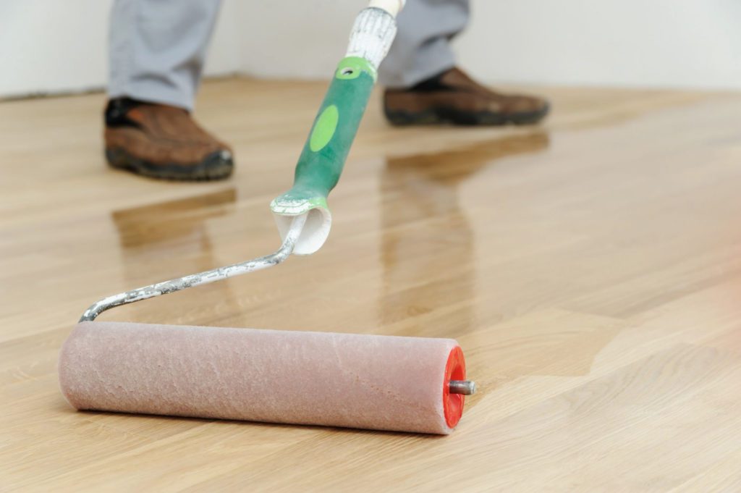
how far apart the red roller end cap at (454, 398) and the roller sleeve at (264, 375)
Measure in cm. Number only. 12
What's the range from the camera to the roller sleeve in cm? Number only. 97
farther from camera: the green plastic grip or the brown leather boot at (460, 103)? brown leather boot
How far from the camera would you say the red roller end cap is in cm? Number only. 99
